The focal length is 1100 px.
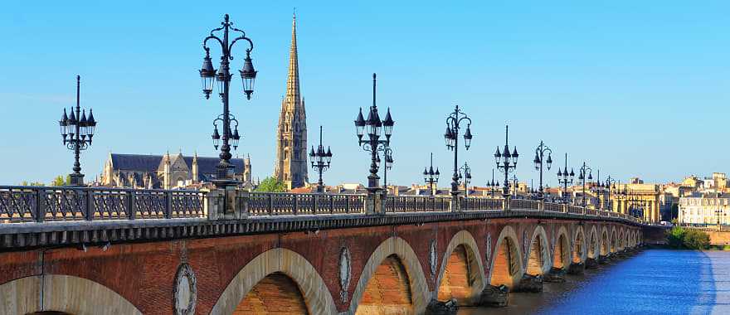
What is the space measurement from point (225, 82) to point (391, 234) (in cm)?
1501

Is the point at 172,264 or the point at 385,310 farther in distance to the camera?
the point at 385,310

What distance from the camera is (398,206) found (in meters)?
38.9

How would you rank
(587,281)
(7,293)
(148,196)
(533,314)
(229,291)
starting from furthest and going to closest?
(587,281) > (533,314) > (229,291) > (148,196) > (7,293)

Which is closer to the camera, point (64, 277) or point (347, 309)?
point (64, 277)

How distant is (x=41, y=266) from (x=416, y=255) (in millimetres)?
25294

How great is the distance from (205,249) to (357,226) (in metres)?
10.6

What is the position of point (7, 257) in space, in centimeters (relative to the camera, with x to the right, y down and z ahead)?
(-530, 148, 1623)

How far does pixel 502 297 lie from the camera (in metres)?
55.3

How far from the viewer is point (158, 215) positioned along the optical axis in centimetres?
2067

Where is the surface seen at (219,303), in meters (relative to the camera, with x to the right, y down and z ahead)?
(-3.14, 3.15, 23.64)

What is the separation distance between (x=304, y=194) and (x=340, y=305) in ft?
16.3

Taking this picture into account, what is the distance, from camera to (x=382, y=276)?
41.0 metres

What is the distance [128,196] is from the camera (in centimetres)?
1945

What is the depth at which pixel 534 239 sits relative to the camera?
7100cm

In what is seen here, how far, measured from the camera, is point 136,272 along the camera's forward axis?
65.8 ft

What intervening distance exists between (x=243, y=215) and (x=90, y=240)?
6.60m

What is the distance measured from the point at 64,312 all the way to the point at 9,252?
2017 millimetres

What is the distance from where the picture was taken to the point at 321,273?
30391mm

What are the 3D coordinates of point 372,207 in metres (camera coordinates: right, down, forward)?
(0.22, 1.58, 34.50)

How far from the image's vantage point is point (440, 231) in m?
45.2

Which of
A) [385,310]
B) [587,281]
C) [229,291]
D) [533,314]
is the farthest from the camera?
[587,281]

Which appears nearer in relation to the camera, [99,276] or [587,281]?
[99,276]
